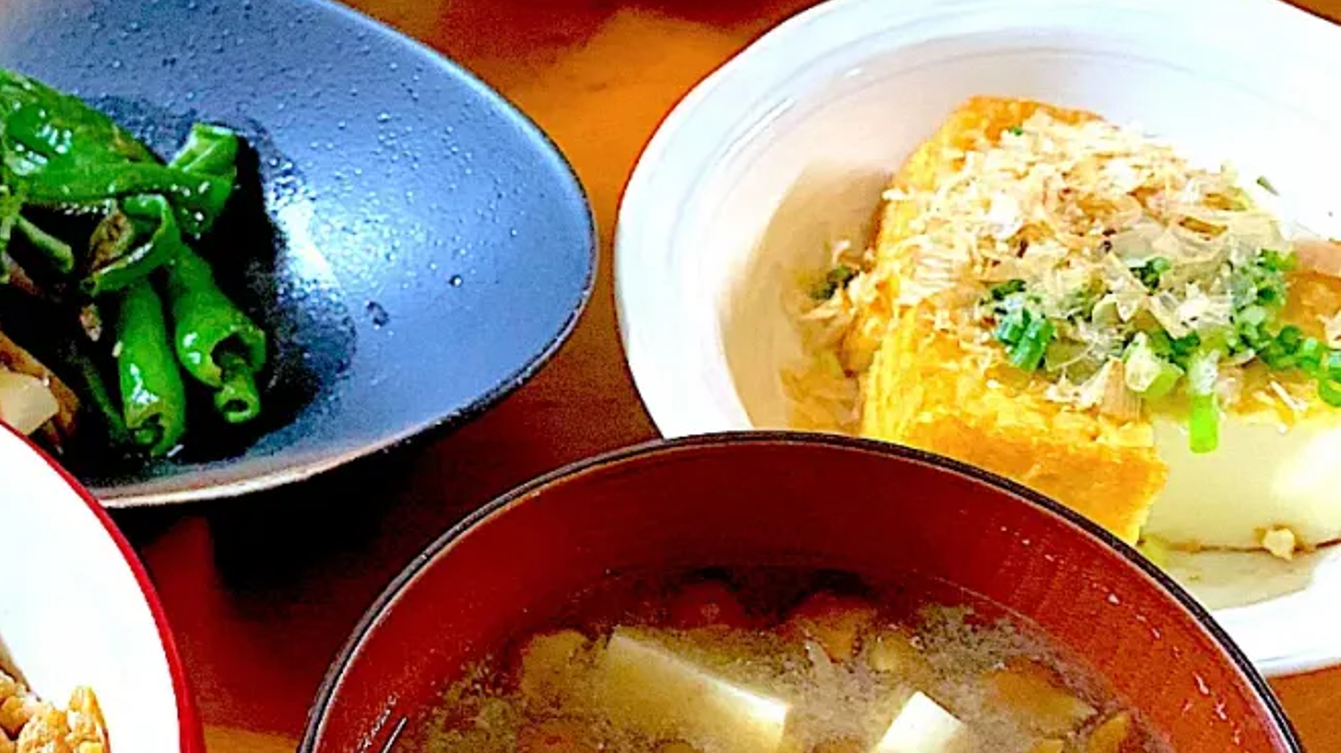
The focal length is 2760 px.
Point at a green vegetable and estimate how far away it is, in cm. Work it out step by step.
Position in the image: (147, 374)
Endpoints: (133, 284), (160, 458)
Size in pixels = √((160 - 133)² + (458 - 284)²) = 176 px
Physical size ≈ 2.5 cm
Depth = focal length × physical size / size in pixels = 2760 × 2.5 / 176 = 39.2 cm
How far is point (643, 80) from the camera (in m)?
0.451
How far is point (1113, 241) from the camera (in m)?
0.395
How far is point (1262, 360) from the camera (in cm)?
38.6
